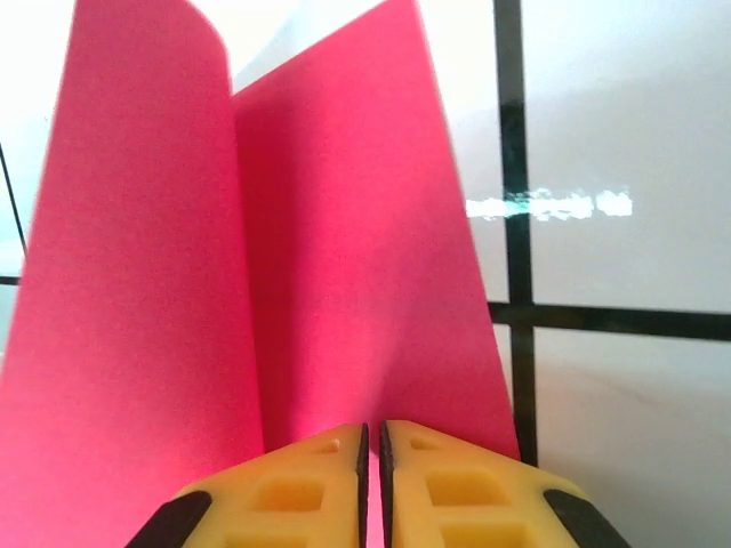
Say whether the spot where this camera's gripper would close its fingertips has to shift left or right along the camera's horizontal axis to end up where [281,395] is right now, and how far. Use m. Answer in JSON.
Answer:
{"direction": "left", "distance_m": 0.022}

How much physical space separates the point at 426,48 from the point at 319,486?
0.070 meters

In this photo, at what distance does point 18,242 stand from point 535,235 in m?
0.206

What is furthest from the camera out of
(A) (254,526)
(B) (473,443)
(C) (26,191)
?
(C) (26,191)

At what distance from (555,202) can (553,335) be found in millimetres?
21

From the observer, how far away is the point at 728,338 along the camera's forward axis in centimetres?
5.8

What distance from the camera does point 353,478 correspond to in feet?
0.224

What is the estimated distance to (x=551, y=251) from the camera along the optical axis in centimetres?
6.9

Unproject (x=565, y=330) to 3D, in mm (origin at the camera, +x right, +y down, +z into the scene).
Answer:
(31, 8, 70)

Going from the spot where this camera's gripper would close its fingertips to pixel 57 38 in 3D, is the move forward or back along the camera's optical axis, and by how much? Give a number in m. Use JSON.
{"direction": "forward", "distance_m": 0.042}

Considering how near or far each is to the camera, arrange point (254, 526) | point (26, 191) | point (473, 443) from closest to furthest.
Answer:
point (254, 526) < point (473, 443) < point (26, 191)

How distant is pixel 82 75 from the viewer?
68 millimetres

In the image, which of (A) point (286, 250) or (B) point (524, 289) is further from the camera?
(A) point (286, 250)

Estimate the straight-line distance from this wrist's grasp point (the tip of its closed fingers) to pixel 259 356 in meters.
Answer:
0.034

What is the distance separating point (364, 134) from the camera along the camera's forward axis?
8.0 centimetres

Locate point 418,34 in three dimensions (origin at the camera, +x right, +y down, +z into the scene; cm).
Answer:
(0.9, -3.9, 7.2)

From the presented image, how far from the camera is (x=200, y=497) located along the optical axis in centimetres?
6.3

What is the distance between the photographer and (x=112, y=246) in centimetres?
7.4

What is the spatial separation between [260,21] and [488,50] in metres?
0.049

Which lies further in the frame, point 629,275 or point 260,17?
point 260,17

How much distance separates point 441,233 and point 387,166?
0.015 m

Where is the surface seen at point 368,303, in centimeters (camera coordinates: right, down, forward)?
(0.1, 0.5, 8.6)

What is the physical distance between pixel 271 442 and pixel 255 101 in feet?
0.262

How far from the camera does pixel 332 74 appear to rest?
82 millimetres

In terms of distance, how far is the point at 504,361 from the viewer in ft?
0.252

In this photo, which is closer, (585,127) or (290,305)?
(585,127)

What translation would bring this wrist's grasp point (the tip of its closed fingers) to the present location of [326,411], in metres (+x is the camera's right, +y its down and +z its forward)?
(-0.011, -0.005, 0.005)
